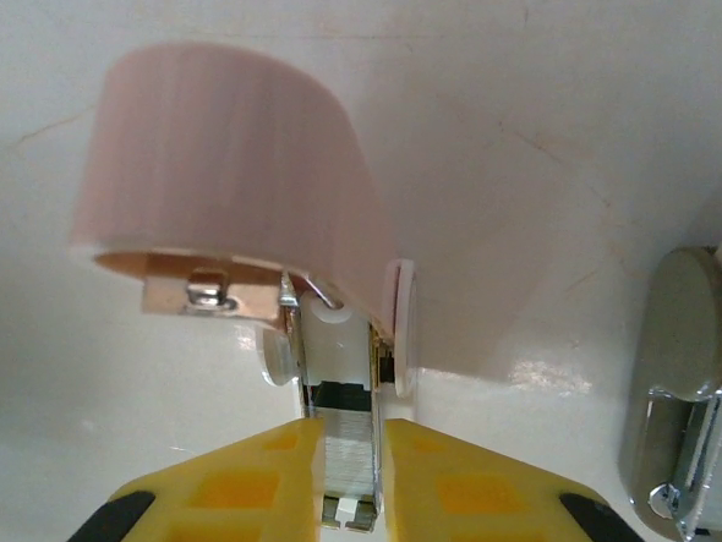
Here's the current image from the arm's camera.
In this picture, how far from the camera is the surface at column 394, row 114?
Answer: 9.3 cm
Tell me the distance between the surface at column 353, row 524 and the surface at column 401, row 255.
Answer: 5.9 cm
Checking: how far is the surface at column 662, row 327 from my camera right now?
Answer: 8.8 cm
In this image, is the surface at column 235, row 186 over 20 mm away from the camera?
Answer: yes
